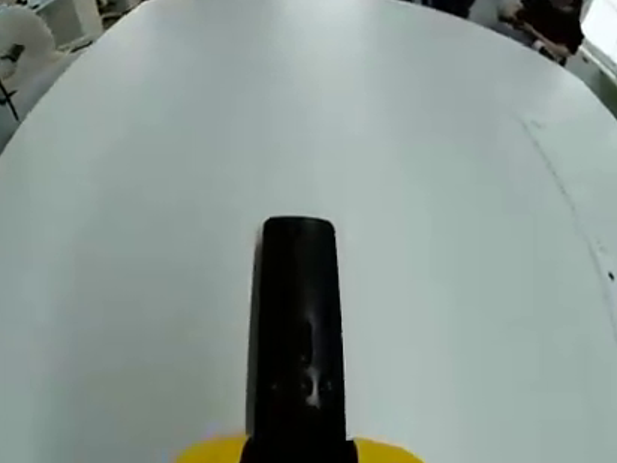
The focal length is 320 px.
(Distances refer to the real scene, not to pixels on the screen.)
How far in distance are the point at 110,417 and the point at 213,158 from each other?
0.572 ft

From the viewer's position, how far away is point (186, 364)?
0.442 feet

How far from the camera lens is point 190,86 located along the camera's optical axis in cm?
26.6

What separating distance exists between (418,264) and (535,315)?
93mm

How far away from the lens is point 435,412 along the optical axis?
5.13 inches

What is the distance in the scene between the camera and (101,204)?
18.4cm

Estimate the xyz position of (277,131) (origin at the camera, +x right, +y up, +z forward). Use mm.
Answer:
(-22, 76, 230)

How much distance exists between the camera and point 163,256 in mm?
166

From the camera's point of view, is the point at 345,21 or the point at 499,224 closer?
the point at 499,224

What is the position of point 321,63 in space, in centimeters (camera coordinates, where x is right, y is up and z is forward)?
(1.5, 18.0, 30.2)

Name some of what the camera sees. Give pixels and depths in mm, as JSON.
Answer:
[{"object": "black remote control", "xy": [298, 366], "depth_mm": 115}]

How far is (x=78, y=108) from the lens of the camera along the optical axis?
25.1 cm

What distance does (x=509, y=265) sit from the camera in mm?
184

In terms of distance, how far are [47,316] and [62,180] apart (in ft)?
0.382

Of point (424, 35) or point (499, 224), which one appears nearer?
point (499, 224)

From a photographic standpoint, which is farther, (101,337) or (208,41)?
(208,41)

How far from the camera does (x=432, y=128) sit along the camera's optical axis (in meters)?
0.255

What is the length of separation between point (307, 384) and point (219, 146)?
0.569ft
